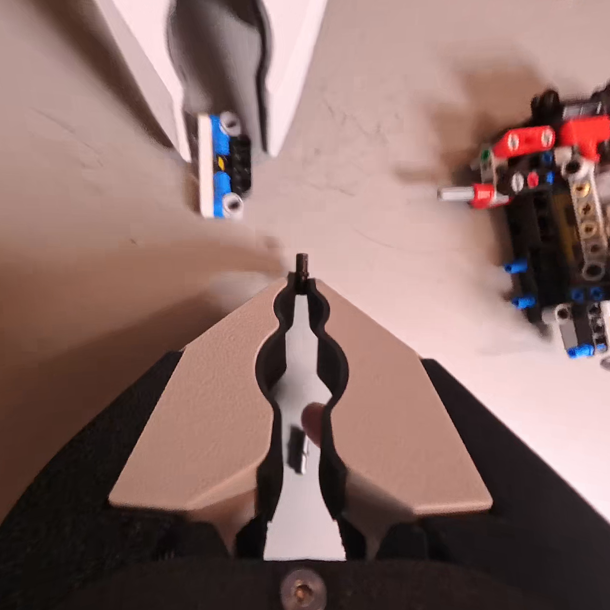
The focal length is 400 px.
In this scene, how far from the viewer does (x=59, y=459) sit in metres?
0.07

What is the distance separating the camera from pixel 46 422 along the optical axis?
142 millimetres

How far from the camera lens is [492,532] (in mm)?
59

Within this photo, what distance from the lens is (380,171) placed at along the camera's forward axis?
0.578 ft

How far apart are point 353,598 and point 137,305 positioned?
0.427ft

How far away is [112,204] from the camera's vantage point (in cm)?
15.3

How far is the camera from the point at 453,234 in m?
0.18

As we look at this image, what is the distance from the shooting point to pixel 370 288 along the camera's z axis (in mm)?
171

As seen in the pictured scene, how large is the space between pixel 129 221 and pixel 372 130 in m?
0.11

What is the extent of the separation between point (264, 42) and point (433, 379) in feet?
0.39

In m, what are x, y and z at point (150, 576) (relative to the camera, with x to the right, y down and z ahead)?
(-0.020, 0.035, 0.050)

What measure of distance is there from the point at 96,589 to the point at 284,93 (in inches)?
5.60

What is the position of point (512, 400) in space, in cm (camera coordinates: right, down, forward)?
(9.5, 4.4, 17.9)

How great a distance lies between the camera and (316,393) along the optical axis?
162 millimetres

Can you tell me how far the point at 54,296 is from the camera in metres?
0.15

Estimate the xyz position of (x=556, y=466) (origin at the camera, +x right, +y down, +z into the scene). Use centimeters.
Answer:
(11.6, 7.5, 18.1)
